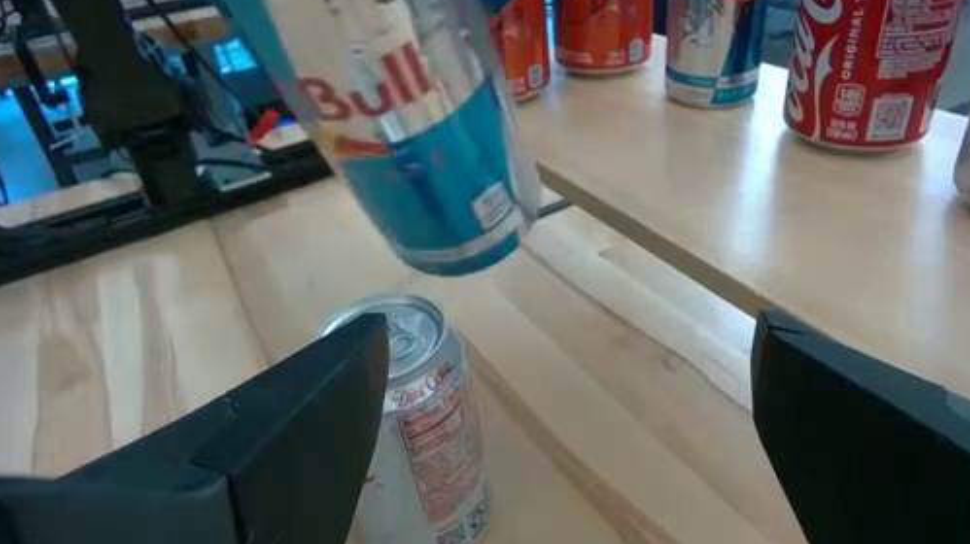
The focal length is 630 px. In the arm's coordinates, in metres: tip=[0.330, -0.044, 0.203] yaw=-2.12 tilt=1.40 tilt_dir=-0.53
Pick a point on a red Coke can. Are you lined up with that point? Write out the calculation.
Red Coke can: at (891, 10)
Spot straight below the gripper: below the picture
Offset right in the picture ≈ 0.143 m
Offset up in the picture ≈ 0.185 m
Picture right, in the arm's axes = (cos(yaw), sin(yaw)) = (cos(-2.12), sin(-2.12)) = (-0.522, -0.853)
Picture up, in the arm's axes = (-sin(yaw), cos(yaw)) = (0.853, -0.522)
Move = offset right × picture right + offset up × picture up = 0.143 × (-0.522, -0.853) + 0.185 × (0.853, -0.522) = (0.083, -0.219) m
New position = tip + move = (0.330, -0.044) + (0.083, -0.219) = (0.413, -0.263) m
Length of the move = √(0.083² + (-0.219)²) = 0.234 m
Lined up (within 0.02 m)? 0.234 ≥ 0.02, so no
